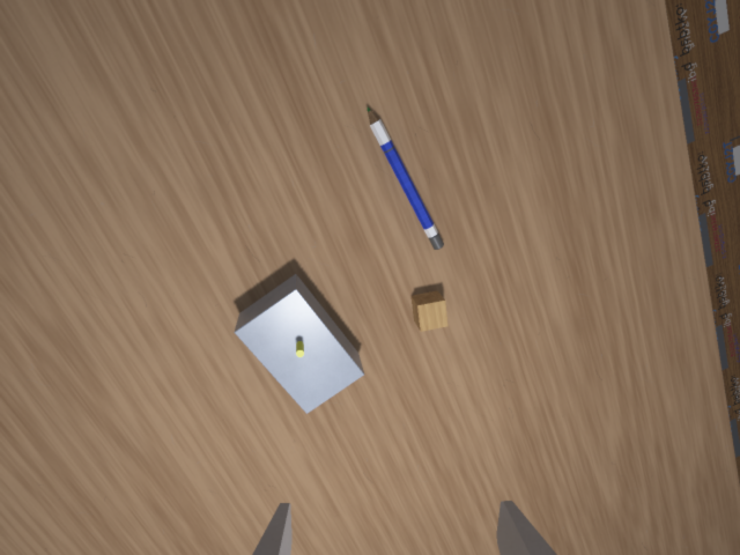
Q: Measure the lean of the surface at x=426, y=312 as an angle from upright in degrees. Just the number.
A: 90
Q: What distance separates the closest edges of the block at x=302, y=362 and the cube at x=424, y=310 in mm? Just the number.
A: 57
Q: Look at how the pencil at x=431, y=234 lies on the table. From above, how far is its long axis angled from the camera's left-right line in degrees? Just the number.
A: 61
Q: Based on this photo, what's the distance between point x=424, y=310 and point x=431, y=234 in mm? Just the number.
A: 64
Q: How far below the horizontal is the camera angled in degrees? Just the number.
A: 70
